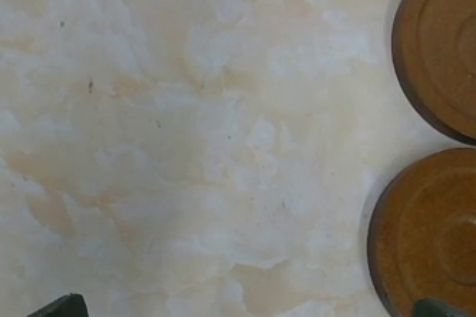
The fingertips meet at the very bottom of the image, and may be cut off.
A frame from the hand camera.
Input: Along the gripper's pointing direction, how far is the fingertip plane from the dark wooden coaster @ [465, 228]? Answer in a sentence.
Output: The forward distance from the fingertips along the approach axis to the dark wooden coaster @ [465, 228] is 0.118 metres.
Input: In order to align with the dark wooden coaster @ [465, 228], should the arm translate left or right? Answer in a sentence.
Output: The dark wooden coaster @ [465, 228] is positioned to the gripper's right.
